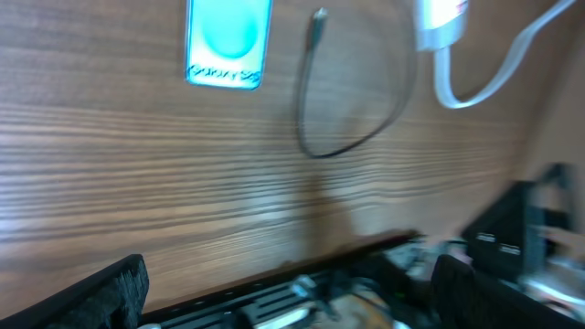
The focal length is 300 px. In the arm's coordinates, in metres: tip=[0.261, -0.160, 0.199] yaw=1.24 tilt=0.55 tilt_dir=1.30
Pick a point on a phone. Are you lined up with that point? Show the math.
Phone: at (228, 23)
Going straight down, the gripper lands at: (165, 116)
Gap right in the picture ≈ 0.063 m
Gap up in the picture ≈ 0.076 m
Picture right, in the arm's axes = (cos(yaw), sin(yaw)) = (cos(1.24), sin(1.24)) = (0.325, 0.946)
Picture up, in the arm's axes = (-sin(yaw), cos(yaw)) = (-0.946, 0.325)
Move = gap right × picture right + gap up × picture up = 0.063 × (0.325, 0.946) + 0.076 × (-0.946, 0.325) = (-0.051, 0.084) m
New position = tip + move = (0.261, -0.160) + (-0.051, 0.084) = (0.210, -0.076) m
Distance to move = √((-0.051)² + 0.084²) = 0.098 m
Lined up (within 0.02 m)? 0.098 ≥ 0.02, so no
